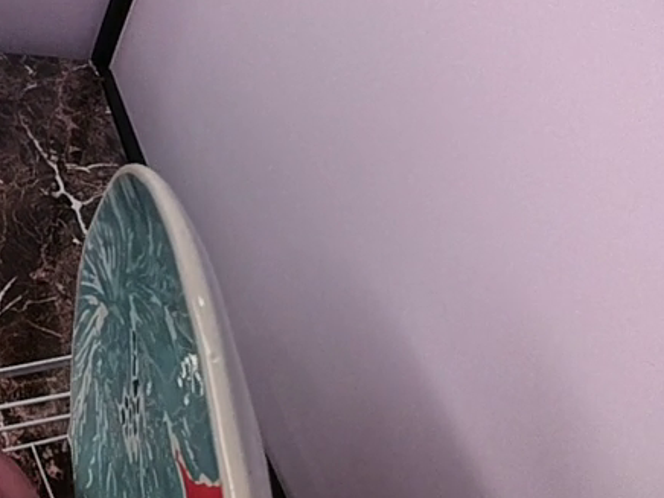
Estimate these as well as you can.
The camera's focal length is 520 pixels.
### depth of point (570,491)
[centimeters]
Roughly 26.2 cm from the viewpoint.

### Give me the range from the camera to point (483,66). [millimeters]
About 312 mm.

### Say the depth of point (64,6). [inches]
Roughly 27.6 in from the viewpoint.

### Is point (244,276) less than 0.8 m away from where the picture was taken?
yes

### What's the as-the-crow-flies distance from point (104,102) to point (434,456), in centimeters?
I get 64.8 cm.

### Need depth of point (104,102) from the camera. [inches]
The depth is 27.4 in.

